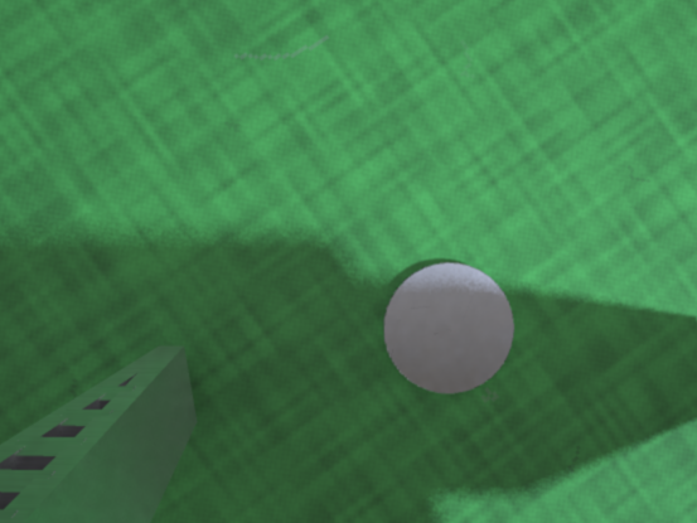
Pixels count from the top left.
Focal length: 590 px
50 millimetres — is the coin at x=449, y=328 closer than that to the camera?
no
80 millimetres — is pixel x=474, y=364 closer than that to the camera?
no
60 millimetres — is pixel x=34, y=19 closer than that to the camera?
no
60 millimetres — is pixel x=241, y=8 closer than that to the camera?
no
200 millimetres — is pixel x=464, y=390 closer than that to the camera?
yes
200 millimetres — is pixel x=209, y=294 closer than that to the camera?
yes
